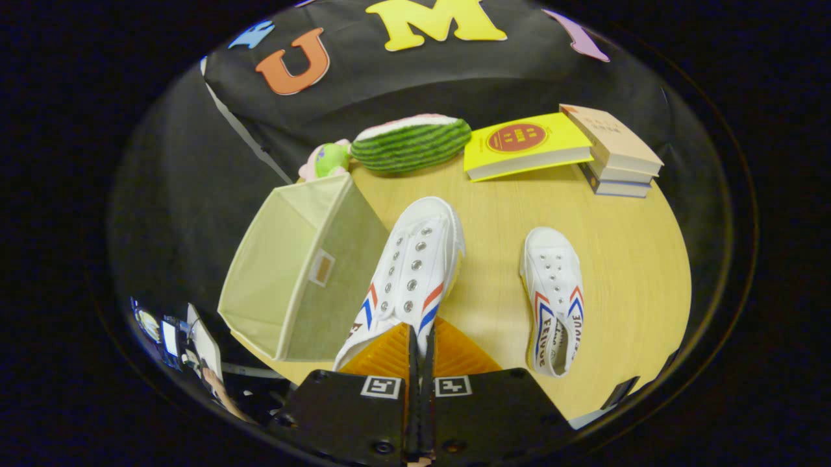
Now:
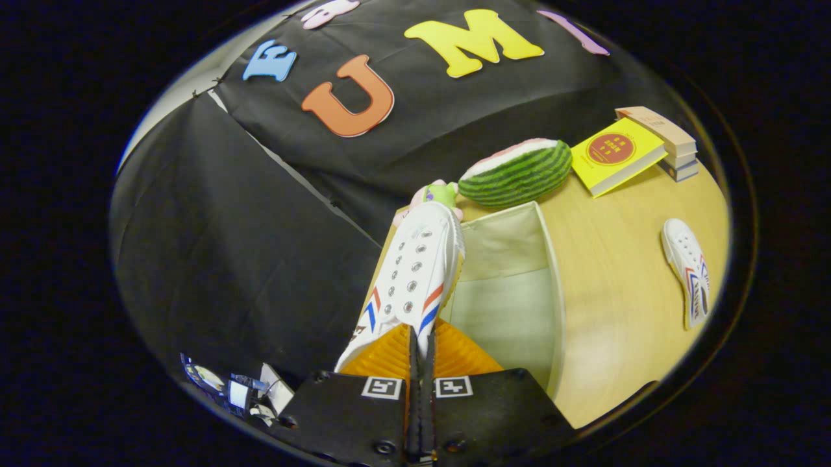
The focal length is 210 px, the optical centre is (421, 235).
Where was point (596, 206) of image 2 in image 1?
[467, 190]
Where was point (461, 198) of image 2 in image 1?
[355, 160]
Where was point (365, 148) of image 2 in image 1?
[294, 105]
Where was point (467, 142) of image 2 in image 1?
[382, 109]
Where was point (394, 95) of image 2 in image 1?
[329, 62]
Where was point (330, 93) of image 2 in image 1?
[281, 58]
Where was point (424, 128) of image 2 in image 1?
[346, 92]
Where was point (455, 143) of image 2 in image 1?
[370, 109]
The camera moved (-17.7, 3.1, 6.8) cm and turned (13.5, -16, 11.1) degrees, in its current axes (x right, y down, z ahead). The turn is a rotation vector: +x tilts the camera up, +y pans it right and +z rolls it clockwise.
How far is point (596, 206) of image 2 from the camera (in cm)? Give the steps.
Same point in image 1: (467, 190)
Lens distortion: too large to triangulate
Estimated depth ≈ 33.1 cm
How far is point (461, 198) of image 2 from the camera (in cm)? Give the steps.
Same point in image 1: (355, 160)
Lens distortion: too large to triangulate
Estimated depth ≈ 61.6 cm
